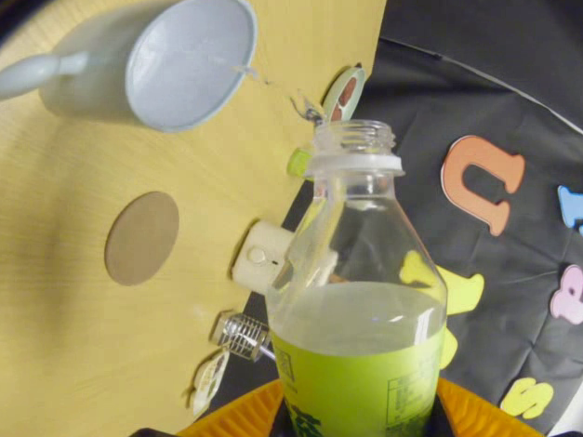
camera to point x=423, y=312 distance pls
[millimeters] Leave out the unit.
78
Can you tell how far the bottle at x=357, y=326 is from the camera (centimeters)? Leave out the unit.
7.8
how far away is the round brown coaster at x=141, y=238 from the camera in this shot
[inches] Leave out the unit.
13.2
